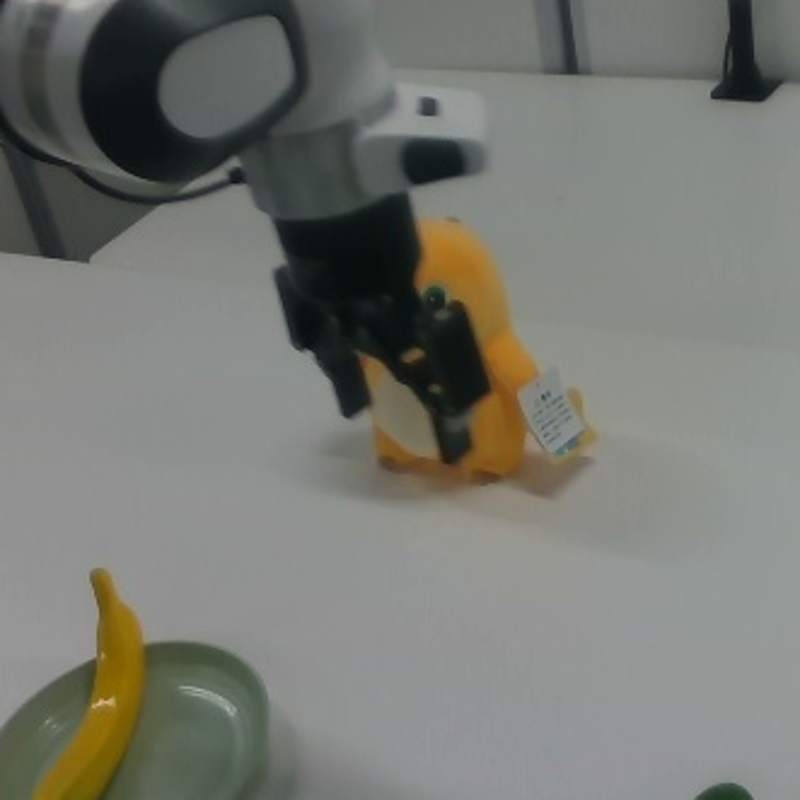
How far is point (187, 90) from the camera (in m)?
0.63
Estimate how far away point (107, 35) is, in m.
0.62
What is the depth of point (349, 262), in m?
0.77
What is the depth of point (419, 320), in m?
0.79
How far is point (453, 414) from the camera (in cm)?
79.9
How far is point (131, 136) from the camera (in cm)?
63.3
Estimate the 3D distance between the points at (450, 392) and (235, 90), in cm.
21.1
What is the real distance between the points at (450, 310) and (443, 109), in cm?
10.5
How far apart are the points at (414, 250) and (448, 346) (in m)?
0.06
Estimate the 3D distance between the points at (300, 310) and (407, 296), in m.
0.10
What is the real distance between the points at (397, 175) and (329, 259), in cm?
6.0
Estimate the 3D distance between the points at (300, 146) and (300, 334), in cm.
17.9
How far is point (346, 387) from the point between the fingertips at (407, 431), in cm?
4.8
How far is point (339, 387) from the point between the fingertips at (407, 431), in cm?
5.0
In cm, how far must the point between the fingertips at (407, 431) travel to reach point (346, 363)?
5.5
